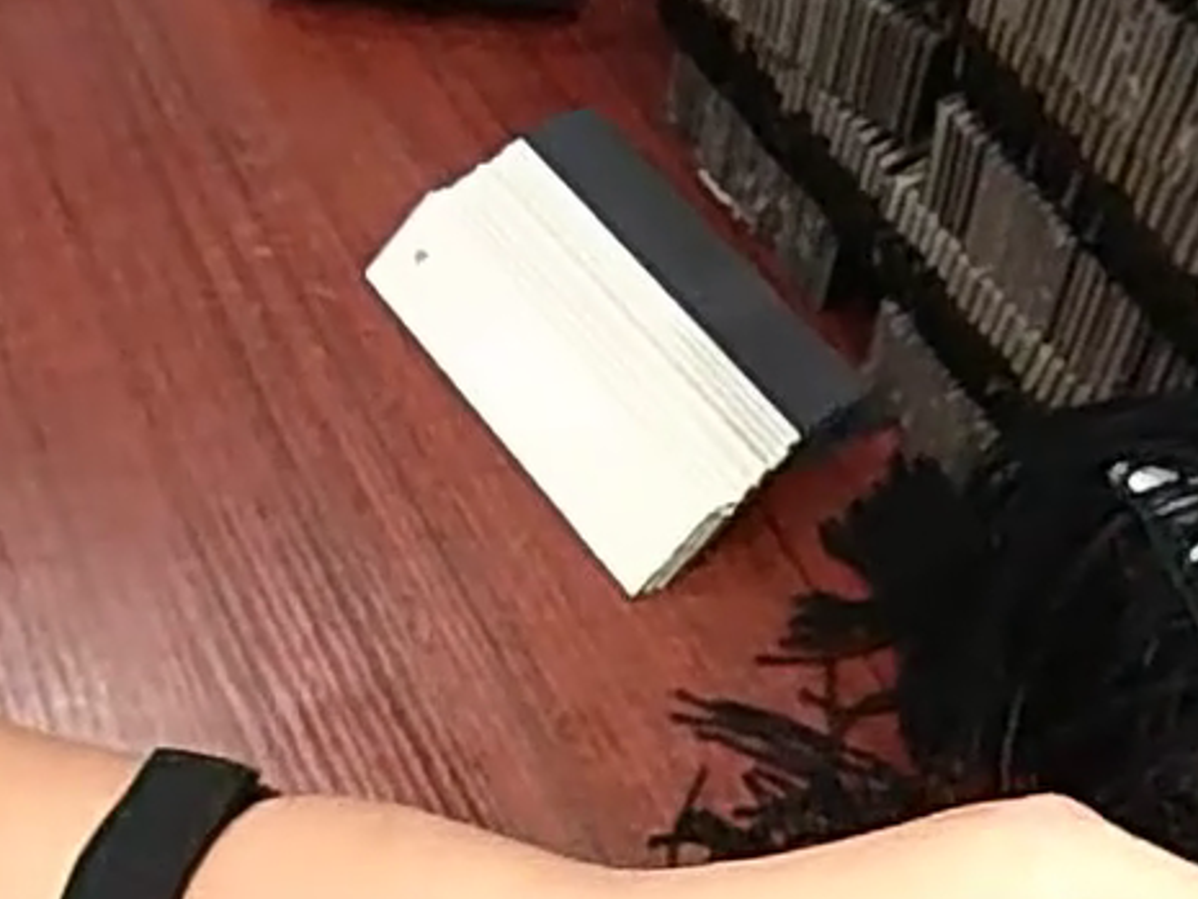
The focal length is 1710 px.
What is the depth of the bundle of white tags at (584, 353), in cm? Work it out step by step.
Opposite edges: (429, 191), (734, 515)
True span ≈ 11.9 cm
Span in the image = √((734 − 429)² + (515 − 191)²) = 445 px
Depth = focal length × true span / span in the image = 1710 × 11.9 / 445 = 45.7 cm
